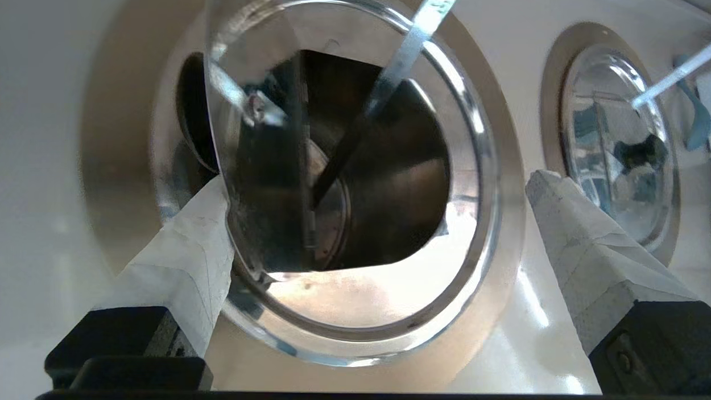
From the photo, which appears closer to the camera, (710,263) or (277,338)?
(277,338)

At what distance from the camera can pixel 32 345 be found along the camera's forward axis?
0.148 m

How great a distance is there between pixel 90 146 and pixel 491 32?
321 mm

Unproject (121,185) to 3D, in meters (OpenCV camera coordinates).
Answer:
(-0.110, -0.007, 0.171)

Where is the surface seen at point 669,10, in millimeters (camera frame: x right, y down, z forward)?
(485, -293, 566)

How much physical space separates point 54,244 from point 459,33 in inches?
11.85

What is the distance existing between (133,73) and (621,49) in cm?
55.0

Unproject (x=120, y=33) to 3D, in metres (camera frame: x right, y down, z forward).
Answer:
(-0.115, -0.081, 0.179)

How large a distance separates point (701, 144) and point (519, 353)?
0.521 metres

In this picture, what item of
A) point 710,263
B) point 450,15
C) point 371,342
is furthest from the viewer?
point 710,263

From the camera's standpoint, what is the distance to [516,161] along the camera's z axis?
1.050 feet

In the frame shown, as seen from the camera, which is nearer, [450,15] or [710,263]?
[450,15]

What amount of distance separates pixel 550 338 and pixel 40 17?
403 millimetres

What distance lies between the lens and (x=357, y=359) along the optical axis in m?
0.216

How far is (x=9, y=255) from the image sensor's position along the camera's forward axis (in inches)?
5.87

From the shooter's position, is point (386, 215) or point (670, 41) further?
point (670, 41)

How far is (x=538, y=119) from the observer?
1.157 feet

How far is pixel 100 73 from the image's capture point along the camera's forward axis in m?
0.173

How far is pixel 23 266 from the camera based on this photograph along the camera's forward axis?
151 mm

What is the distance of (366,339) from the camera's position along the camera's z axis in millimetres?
221

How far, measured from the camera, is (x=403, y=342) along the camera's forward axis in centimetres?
23.1

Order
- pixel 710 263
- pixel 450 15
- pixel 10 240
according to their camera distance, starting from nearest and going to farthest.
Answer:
1. pixel 10 240
2. pixel 450 15
3. pixel 710 263

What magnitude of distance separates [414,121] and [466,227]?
0.089m
